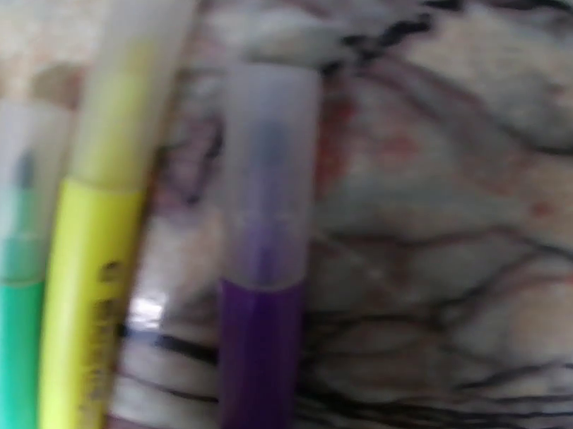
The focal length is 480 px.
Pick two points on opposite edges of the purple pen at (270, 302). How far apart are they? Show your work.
Actual span ≈ 1.4 cm
Opposite edges: (221, 299), (303, 304)
Span in the image = √((303 − 221)² + (304 − 299)²) = 82 px
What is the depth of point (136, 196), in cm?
8.1
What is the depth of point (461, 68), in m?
0.08
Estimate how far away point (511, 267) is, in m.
0.09
